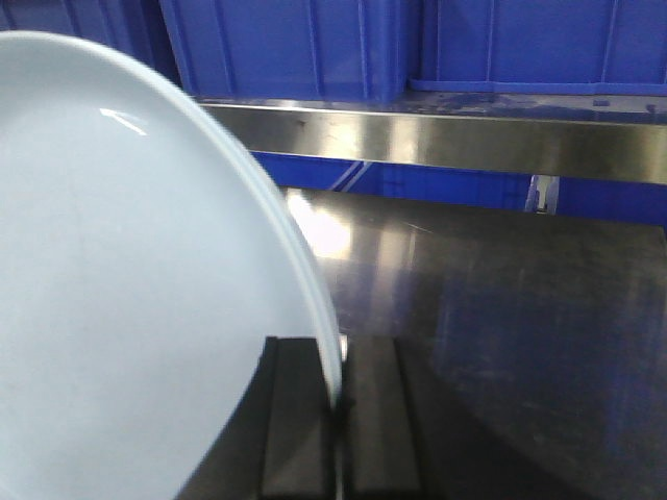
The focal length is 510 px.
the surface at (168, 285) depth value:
14.8cm
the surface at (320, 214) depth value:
63.6cm
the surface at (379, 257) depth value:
52.2cm
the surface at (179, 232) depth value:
14.4cm
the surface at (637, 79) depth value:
60.4cm
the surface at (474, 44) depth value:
65.7cm
